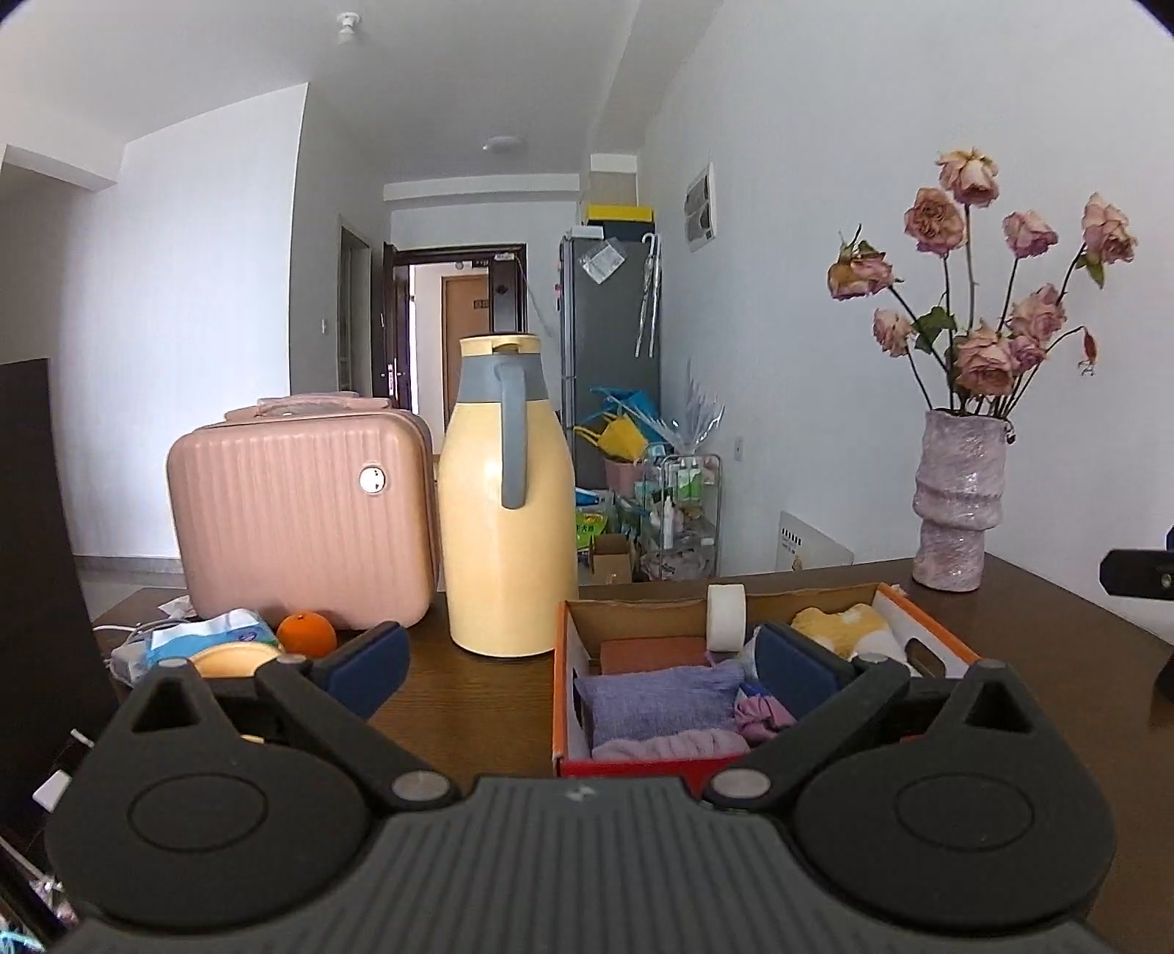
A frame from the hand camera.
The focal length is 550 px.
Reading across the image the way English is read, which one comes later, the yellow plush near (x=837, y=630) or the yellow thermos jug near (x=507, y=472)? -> the yellow plush
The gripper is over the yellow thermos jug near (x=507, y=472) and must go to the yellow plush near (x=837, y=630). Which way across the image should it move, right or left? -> right
